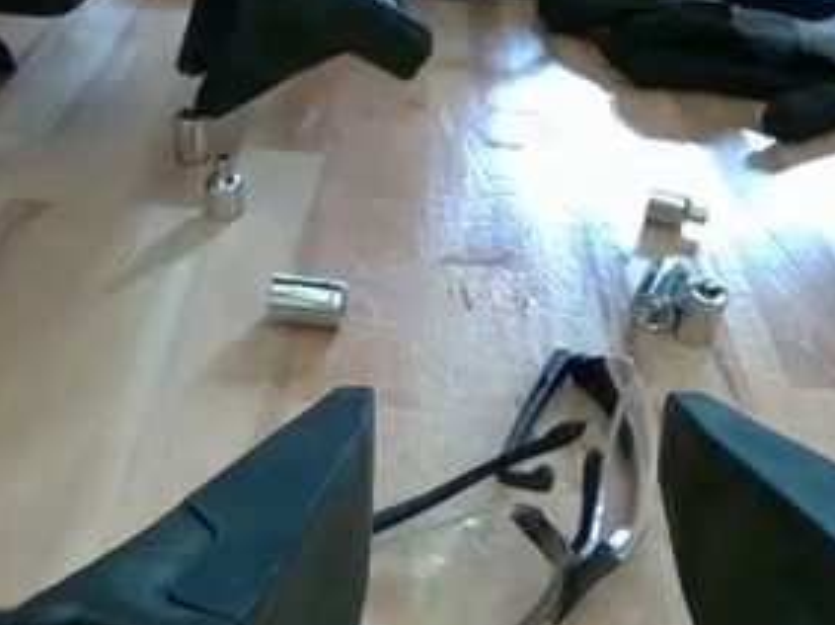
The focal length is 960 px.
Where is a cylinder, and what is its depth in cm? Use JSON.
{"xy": [309, 300], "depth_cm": 34.2}
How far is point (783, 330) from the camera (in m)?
0.36
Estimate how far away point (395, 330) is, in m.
0.35
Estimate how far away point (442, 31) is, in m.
0.57
